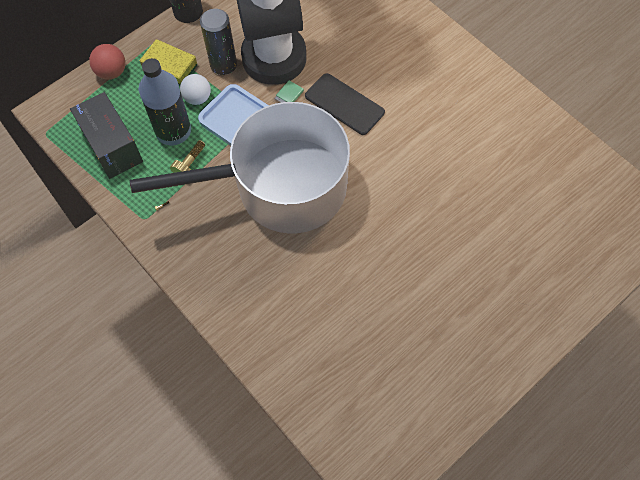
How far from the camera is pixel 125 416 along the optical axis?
2092 mm

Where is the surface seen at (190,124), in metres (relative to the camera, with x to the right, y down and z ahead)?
(-0.243, -0.216, 1.432)

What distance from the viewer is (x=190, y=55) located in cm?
147.3

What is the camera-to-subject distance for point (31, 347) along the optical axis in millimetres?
2180

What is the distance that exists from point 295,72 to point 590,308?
687mm

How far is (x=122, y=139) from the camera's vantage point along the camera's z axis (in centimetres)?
134.1

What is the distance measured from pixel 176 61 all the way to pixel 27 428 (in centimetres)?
117.6

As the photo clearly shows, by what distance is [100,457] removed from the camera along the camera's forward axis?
80.55 inches

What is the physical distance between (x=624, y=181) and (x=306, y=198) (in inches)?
22.49

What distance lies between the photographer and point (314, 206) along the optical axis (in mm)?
1261

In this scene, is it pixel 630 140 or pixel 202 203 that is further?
pixel 630 140

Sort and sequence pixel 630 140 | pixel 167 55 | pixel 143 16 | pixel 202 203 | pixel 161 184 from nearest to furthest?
pixel 161 184
pixel 202 203
pixel 167 55
pixel 143 16
pixel 630 140

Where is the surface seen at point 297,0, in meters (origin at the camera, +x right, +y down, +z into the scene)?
(-0.039, -0.417, 1.330)

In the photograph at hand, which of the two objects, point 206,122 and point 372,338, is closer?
point 372,338

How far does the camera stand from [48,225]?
234.5cm

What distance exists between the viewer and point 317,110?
1316 millimetres

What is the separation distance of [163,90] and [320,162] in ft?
1.003

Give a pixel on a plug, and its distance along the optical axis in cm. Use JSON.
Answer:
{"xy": [289, 93], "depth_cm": 145.3}

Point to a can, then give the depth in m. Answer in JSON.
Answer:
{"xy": [218, 41], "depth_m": 1.393}
